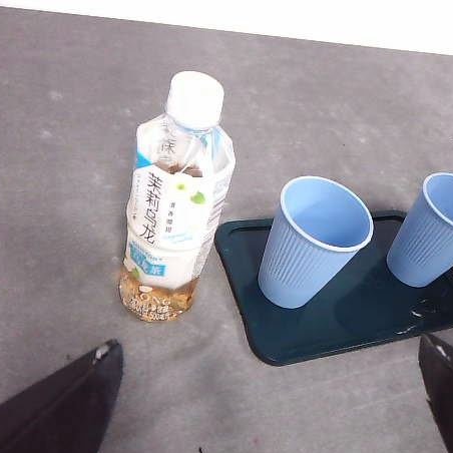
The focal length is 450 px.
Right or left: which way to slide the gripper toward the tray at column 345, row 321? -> Right.
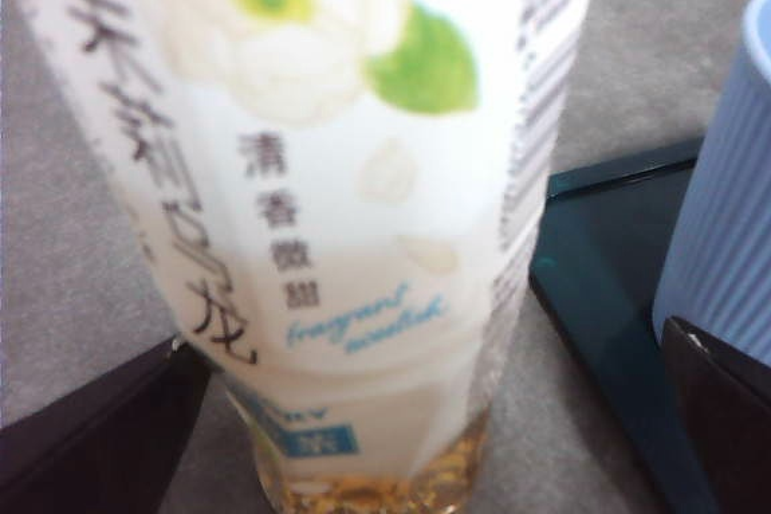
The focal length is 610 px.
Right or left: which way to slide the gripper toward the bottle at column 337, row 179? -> Left.
